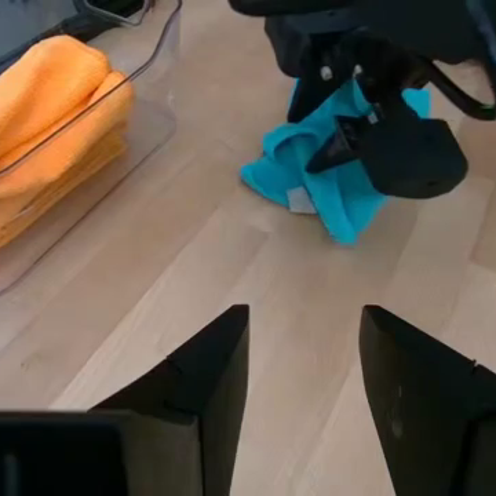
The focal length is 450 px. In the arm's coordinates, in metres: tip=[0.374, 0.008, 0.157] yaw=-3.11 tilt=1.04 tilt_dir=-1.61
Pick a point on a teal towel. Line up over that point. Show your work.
Teal towel: at (325, 194)
Going straight down, the gripper lands at: (255, 484)
Offset right in the image ≈ 0.048 m
Offset up in the image ≈ 0.191 m
Image right, in the arm's axes = (cos(yaw), sin(yaw)) = (cos(-3.11), sin(-3.11)) = (-1.000, -0.032)
Image up, in the arm's axes = (-sin(yaw), cos(yaw)) = (0.032, -1.000)
Move = offset right × image right + offset up × image up = 0.048 × (-1.000, -0.032) + 0.191 × (0.032, -1.000) = (-0.042, -0.193) m
New position = tip + move = (0.374, 0.008) + (-0.042, -0.193) = (0.332, -0.185) m
Distance to move = √((-0.042)² + (-0.193)²) = 0.198 m
Lined up before the move (within 0.02 m)? 0.198 ≥ 0.02, so no
